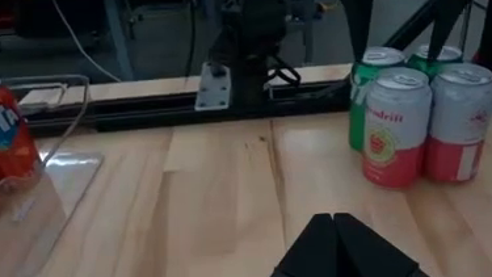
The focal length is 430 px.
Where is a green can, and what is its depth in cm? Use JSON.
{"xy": [382, 58], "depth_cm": 47.8}
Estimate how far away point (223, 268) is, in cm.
39.5
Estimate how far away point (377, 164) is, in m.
0.467
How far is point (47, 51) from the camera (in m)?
3.251
